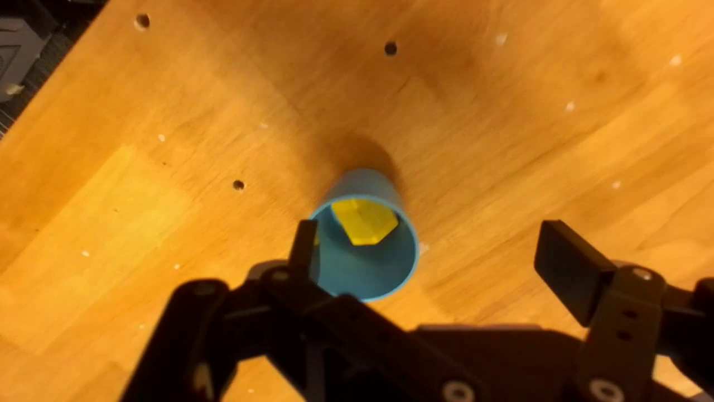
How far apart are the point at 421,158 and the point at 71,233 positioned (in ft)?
1.067

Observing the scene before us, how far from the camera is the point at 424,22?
0.921 ft

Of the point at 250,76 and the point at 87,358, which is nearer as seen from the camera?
the point at 250,76

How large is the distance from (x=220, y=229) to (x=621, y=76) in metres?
0.331

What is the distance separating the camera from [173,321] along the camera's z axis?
3.69 inches

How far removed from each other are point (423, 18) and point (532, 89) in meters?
0.093

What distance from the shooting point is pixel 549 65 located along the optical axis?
0.286m

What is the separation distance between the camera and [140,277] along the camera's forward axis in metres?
0.392

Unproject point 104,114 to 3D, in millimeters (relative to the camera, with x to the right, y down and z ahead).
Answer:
(-202, -70, 326)

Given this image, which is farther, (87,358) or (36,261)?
(87,358)

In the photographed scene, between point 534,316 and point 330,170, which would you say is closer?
point 330,170

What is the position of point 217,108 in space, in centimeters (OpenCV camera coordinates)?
(-10.8, -7.2, 31.4)

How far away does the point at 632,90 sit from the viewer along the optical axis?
0.951 ft

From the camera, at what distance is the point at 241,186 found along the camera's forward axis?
1.116 feet

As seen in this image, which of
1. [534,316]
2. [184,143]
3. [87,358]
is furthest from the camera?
[87,358]

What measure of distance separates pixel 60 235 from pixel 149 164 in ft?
0.412

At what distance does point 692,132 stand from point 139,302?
496mm

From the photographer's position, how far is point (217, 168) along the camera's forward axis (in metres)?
0.334

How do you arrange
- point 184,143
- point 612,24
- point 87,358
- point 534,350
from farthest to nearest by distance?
point 87,358 > point 184,143 > point 612,24 > point 534,350

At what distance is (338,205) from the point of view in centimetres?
30.3

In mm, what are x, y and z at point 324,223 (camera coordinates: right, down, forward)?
(-25, 16, 315)

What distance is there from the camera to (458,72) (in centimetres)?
29.2

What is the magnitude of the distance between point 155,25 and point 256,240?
183 millimetres
